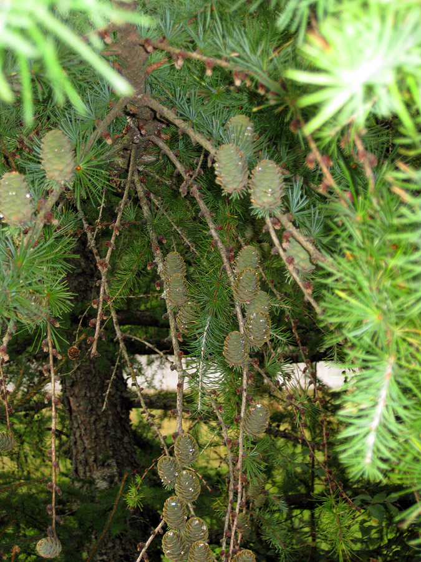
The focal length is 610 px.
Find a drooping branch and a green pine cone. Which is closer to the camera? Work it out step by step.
Drooping branch: pixel (168, 303), depth: about 50.1 cm
Green pine cone: pixel (57, 157), depth: about 37.4 cm
Comparison: 37.4 < 50.1
Answer: green pine cone
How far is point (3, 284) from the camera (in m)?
0.375
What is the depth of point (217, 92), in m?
0.458
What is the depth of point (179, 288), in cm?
49.5
